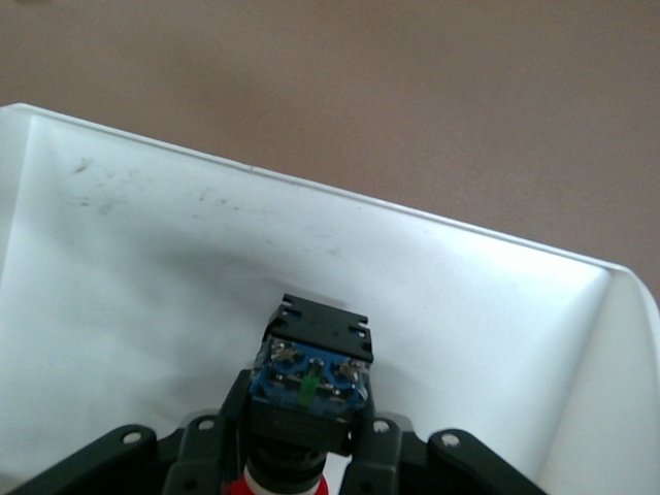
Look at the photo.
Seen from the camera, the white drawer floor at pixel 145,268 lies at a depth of 9.2 inches.
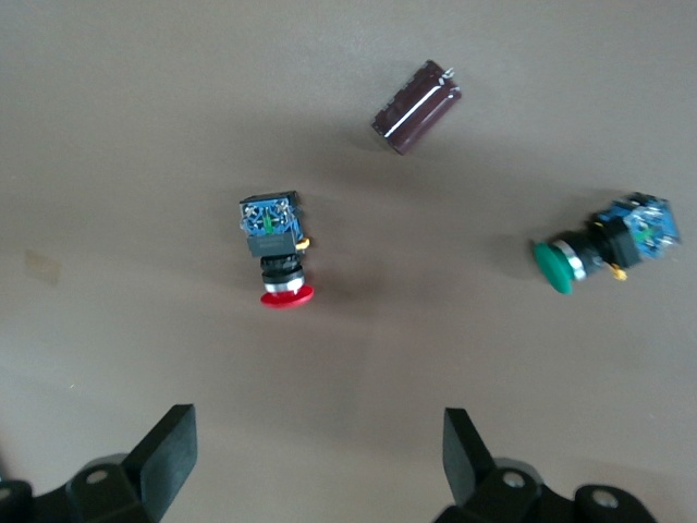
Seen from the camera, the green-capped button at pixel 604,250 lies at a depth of 10.7 inches.
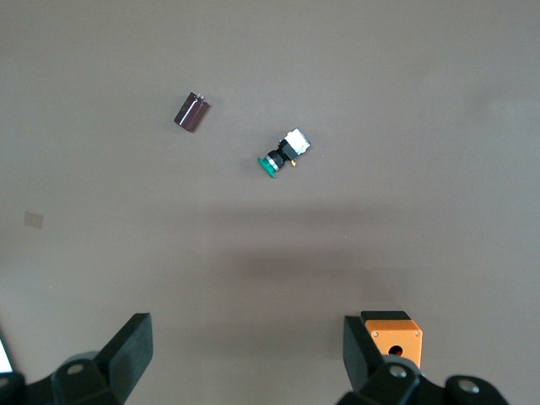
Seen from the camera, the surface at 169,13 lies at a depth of 18.9 inches.
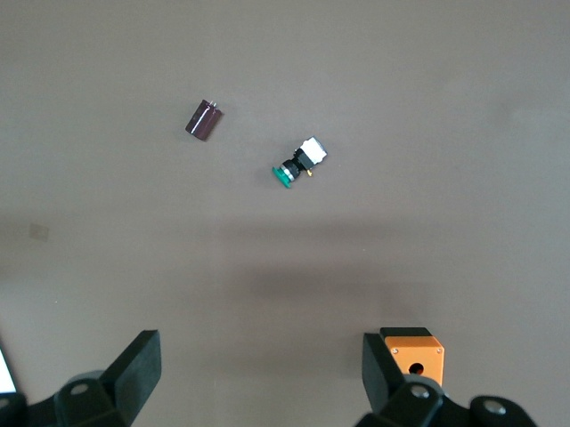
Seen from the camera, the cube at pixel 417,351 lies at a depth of 19.3 inches.
